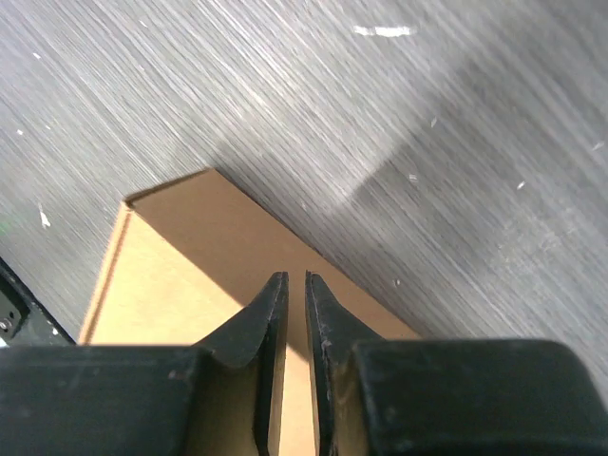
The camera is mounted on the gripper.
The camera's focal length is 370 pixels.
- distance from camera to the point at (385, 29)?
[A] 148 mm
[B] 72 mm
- [A]
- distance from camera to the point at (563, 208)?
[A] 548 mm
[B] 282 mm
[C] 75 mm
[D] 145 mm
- [D]
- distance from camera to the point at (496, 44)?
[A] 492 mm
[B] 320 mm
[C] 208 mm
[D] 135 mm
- [D]
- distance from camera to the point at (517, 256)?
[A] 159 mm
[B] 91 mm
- [A]
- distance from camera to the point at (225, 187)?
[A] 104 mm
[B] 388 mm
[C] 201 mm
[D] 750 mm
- [C]
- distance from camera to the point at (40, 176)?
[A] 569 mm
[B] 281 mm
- [B]
